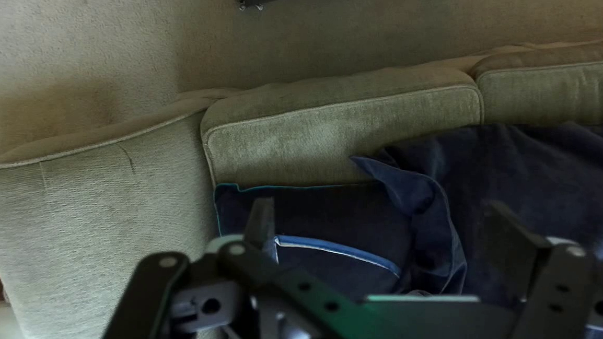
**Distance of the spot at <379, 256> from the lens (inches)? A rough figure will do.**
27 in

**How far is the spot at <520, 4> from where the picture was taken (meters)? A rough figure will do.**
1.15 m

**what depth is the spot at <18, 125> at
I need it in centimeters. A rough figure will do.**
124 cm

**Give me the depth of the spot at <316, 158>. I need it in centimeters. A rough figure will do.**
75 cm

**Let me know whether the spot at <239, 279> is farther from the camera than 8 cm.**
yes

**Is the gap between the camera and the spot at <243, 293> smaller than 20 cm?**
yes

